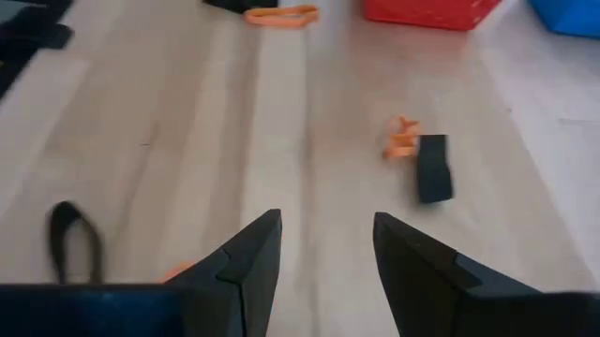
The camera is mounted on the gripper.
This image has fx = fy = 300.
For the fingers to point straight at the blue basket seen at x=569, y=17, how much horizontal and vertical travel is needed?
The planar move that aligns the end effector with the blue basket seen at x=569, y=17 is 29.8 centimeters right and 9.9 centimeters up.
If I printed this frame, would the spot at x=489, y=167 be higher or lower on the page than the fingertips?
The spot at x=489, y=167 is higher in the frame.
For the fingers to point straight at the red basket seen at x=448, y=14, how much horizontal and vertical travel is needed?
The planar move that aligns the end effector with the red basket seen at x=448, y=14 is 14.8 centimeters right and 9.9 centimeters up.
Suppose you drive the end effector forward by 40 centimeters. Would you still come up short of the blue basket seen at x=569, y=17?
nope
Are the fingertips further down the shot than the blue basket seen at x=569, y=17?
Yep.
